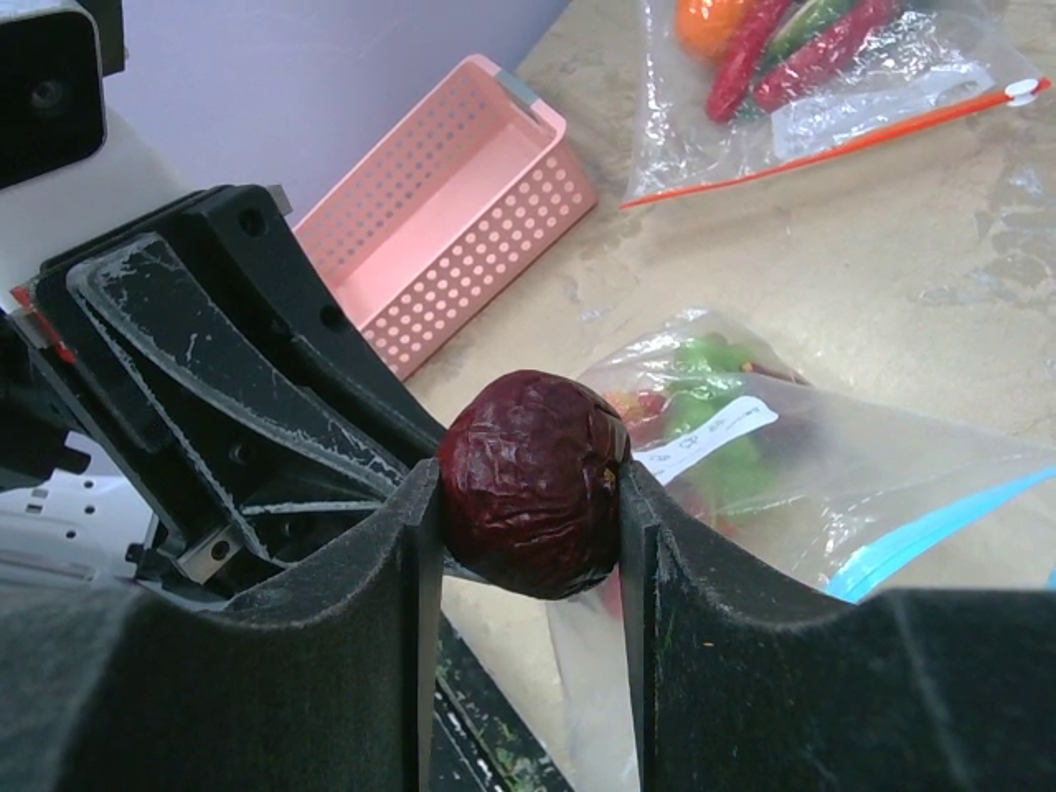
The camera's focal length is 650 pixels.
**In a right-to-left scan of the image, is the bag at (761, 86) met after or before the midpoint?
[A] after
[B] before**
[B] before

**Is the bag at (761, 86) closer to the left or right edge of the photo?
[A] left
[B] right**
[B] right

